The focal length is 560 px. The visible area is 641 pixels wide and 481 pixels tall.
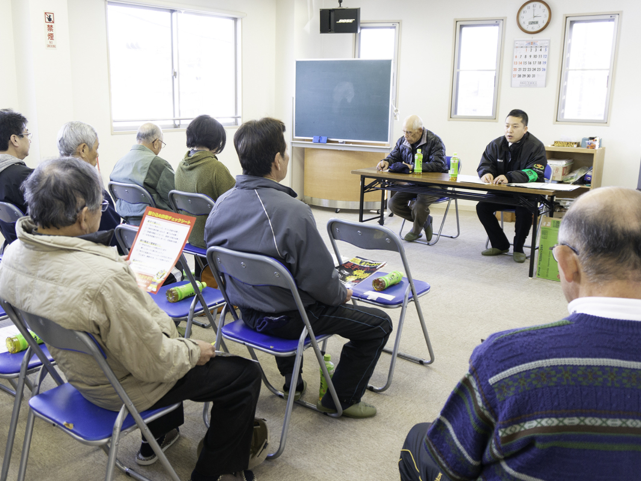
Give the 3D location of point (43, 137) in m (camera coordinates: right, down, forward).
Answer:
(-2.28, -0.85, 4.69)

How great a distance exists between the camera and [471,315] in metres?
3.58

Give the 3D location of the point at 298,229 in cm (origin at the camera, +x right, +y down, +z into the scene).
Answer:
(-8, -4, 201)

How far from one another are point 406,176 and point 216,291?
2903 mm

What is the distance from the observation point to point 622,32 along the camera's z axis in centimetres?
601

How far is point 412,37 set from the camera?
7.07 meters

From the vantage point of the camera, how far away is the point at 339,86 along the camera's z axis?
22.2 feet

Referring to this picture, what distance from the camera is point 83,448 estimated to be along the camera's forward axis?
2.17 metres

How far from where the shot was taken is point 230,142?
6.69 meters

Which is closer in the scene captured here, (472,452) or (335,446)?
(472,452)

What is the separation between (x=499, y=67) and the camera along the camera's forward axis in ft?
21.9

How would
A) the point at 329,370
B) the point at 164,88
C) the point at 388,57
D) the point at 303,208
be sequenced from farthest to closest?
the point at 388,57
the point at 164,88
the point at 329,370
the point at 303,208

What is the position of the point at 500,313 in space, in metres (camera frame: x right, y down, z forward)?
(1.17, 0.47, 3.63)

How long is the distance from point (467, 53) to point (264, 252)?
575cm

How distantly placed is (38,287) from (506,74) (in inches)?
249

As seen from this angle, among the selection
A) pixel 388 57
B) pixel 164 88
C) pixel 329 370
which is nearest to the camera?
pixel 329 370

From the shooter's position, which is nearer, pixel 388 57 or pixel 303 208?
pixel 303 208

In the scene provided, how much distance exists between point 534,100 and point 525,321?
393 cm

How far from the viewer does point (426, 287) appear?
8.92ft

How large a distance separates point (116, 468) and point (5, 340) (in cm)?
61

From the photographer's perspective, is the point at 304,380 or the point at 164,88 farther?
the point at 164,88

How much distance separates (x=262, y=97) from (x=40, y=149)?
3.08 meters

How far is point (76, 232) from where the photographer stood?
156 cm
